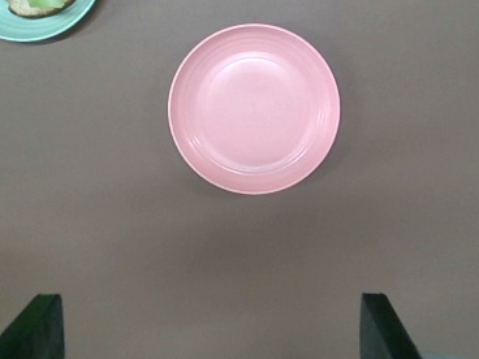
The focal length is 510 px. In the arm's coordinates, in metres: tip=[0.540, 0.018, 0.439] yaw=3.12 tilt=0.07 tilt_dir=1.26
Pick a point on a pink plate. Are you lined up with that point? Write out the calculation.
Pink plate: at (254, 99)
Going straight down, the gripper lands at: (243, 110)
Gap right in the image ≈ 0.013 m
Gap up in the image ≈ 0.012 m
Image right, in the arm's axes = (cos(yaw), sin(yaw)) = (cos(3.12), sin(3.12)) = (-1.000, 0.022)
Image up, in the arm's axes = (-sin(yaw), cos(yaw)) = (-0.022, -1.000)
Move = gap right × image right + gap up × image up = 0.013 × (-1.000, 0.022) + 0.012 × (-0.022, -1.000) = (-0.013, -0.012) m
Goal = tip + move = (0.540, 0.018) + (-0.013, -0.012) = (0.527, 0.006) m
Distance to move = √((-0.013)² + (-0.012)²) = 0.018 m
Lined up (within 0.02 m)? 0.018 < 0.02, so yes
